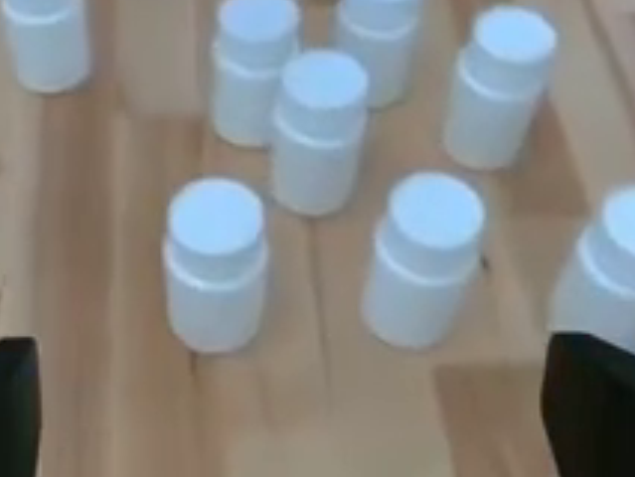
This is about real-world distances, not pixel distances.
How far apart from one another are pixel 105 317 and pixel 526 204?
0.659 ft

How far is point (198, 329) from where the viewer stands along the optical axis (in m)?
0.385

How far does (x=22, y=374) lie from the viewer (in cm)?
9.4

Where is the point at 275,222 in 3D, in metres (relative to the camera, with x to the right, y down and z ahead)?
(-0.020, -0.008, 0.443)

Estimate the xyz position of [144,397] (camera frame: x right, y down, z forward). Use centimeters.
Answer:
(-7.0, 6.4, 38.4)

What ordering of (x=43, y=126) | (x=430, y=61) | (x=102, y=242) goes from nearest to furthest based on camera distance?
1. (x=102, y=242)
2. (x=43, y=126)
3. (x=430, y=61)

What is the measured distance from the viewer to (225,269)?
1.160 ft

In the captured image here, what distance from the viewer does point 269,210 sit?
447 millimetres

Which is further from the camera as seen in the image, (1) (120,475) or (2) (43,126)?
(2) (43,126)

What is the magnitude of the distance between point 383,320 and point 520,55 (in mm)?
128

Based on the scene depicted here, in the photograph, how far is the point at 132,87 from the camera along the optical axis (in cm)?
48.6

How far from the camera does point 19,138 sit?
46.0 centimetres

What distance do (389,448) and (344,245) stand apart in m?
0.098

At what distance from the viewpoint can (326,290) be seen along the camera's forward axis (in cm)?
42.3

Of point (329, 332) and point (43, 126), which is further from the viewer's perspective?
point (43, 126)

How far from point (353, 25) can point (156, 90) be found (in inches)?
4.24

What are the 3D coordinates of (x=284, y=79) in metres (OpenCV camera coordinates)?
(-0.015, -0.066, 0.401)

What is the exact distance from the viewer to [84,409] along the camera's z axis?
37.9cm

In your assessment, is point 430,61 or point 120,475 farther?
point 430,61

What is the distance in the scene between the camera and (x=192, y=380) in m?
0.391

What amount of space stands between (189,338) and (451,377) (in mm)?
108

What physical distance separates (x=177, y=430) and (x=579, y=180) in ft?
0.747

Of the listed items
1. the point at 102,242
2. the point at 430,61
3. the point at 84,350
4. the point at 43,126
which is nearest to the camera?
the point at 84,350
